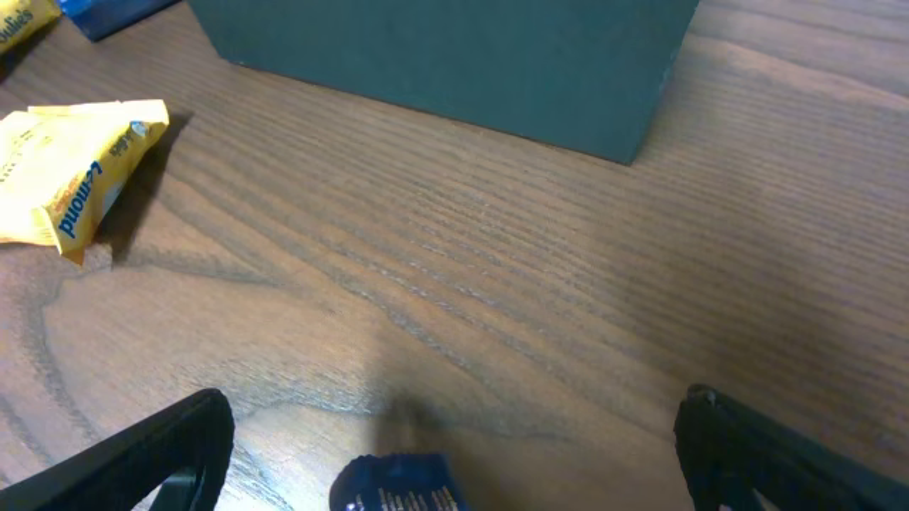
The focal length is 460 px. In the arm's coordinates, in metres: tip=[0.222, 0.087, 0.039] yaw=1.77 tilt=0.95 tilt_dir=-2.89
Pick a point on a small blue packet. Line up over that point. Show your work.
Small blue packet: at (399, 481)
Spot straight below the gripper: (461, 452)
Error right in the image ≈ -0.015 m
Error up in the image ≈ -0.009 m
Image right, in the arm's axes = (cos(yaw), sin(yaw)) = (cos(1.77), sin(1.77)) = (-0.198, 0.980)
Image up, in the arm's axes = (-sin(yaw), cos(yaw)) = (-0.980, -0.198)
Move = error right * image right + error up * image up = -0.015 * (-0.198, 0.980) + (-0.009) * (-0.980, -0.198) = (0.012, -0.013) m
Goal = tip + move = (0.222, 0.087) + (0.012, -0.013) = (0.234, 0.074) m
Length of the move = sqrt(0.012^2 + (-0.013)^2) = 0.018 m
Lined up already (within 0.02 m)? 0.018 < 0.02, so yes
